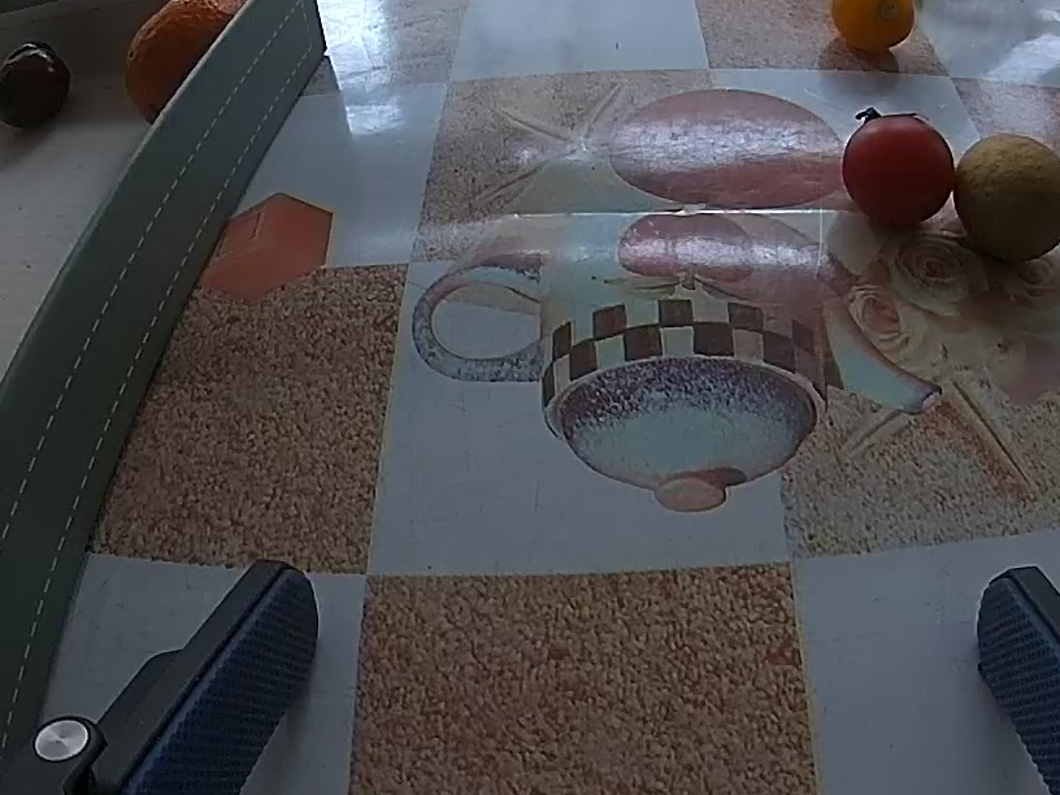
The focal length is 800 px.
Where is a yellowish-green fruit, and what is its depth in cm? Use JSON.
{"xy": [1016, 196], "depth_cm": 14.4}
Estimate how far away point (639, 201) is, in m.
0.165
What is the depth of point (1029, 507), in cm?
12.4
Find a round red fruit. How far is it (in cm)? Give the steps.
Location: (894, 166)
Edge pixels: (847, 145), (949, 196)
Size in pixels = √((949 - 847)² + (196 - 145)²) = 114 px
Real size ≈ 2.3 cm
Distance = focal length × real size / size in pixels = 800 × 2.3 / 114 = 16.1 cm
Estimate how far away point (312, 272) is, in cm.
15.3
